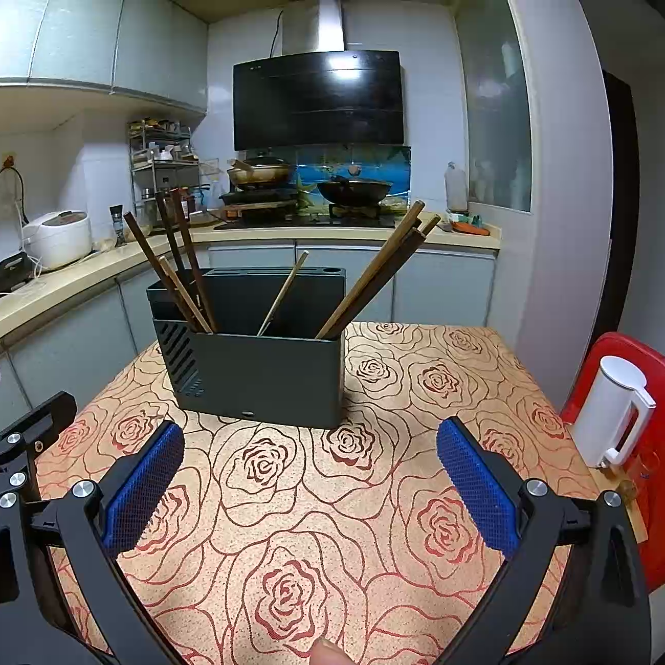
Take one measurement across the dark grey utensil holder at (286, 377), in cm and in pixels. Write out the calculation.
Actual span ≈ 17.3 cm
Opposite edges: (244, 418), (245, 268)
Span in the image = √((245 - 244)² + (418 - 268)²) = 150 px
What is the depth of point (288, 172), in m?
1.273
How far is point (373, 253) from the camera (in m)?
1.085
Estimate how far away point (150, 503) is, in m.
0.080
